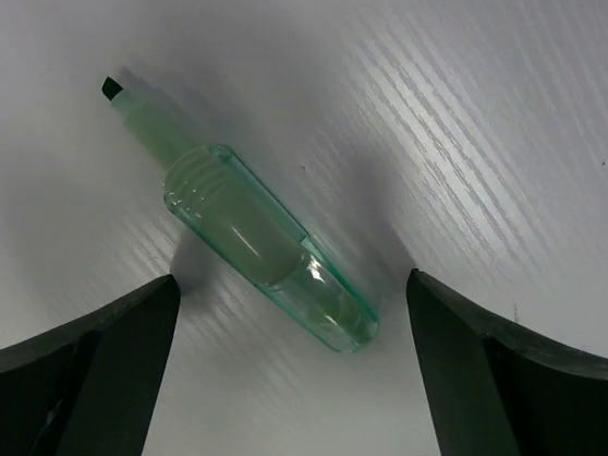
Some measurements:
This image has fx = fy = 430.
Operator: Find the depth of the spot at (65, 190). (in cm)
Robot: That's 14.5 cm.
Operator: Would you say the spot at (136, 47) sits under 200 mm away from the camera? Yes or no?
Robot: yes
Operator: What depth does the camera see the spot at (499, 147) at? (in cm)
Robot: It's 13.6 cm away.
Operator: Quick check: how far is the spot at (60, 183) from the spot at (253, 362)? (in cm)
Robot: It's about 9.3 cm.
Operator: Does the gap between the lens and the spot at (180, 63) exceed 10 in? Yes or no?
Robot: no
